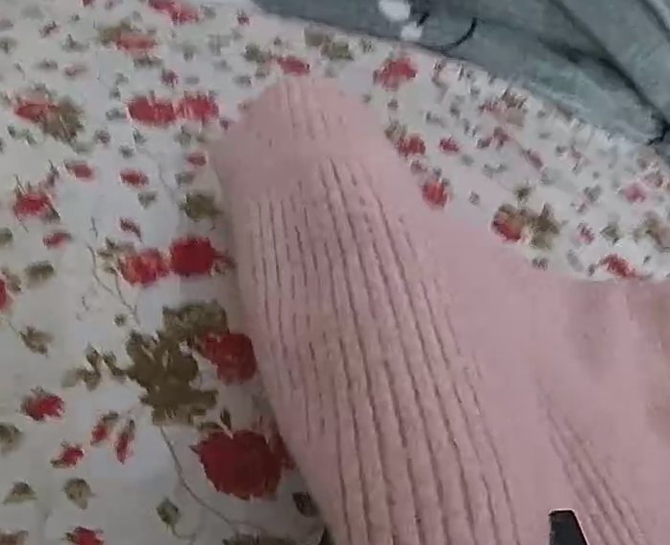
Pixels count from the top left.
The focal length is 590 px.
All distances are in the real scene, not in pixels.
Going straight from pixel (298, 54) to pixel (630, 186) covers 25.8 cm.
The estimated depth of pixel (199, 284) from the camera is 19.6 cm.
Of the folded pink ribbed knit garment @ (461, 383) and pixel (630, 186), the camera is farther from pixel (630, 186).
